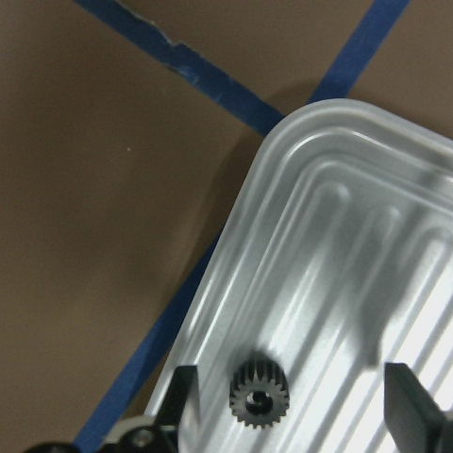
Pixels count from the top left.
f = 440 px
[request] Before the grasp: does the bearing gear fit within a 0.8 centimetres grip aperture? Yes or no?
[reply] no
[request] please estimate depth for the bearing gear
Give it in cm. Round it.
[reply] 15
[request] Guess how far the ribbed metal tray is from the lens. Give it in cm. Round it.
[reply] 16
